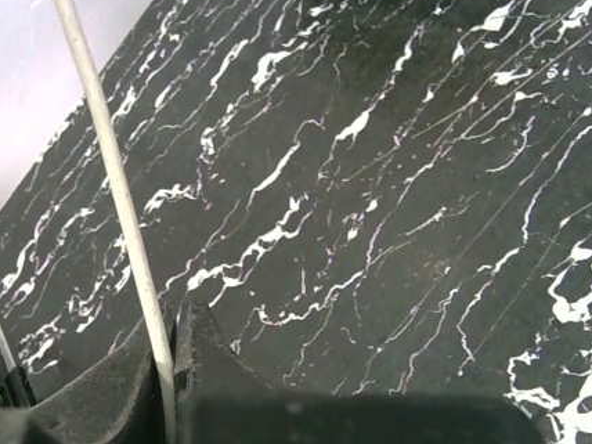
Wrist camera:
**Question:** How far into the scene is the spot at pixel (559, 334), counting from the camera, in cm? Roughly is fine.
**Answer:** 31

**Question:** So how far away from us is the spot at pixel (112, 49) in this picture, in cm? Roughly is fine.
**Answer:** 70

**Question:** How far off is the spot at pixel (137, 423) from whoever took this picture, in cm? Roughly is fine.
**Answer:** 8

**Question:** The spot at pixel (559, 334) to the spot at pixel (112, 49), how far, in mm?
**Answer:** 588

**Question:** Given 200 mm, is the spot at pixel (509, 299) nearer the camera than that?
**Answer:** nope

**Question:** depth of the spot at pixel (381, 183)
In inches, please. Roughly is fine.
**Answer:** 16

